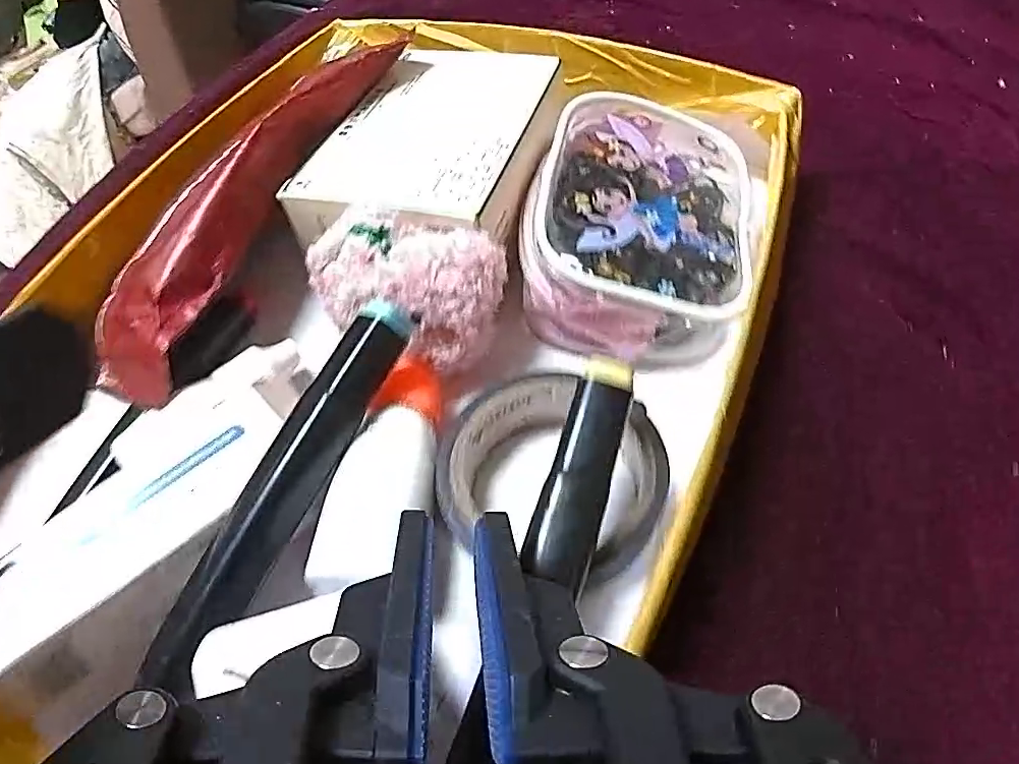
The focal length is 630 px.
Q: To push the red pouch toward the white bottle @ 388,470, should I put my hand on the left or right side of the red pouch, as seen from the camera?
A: left
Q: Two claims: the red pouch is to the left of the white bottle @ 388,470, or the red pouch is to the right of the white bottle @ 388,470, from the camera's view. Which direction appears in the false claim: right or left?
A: right
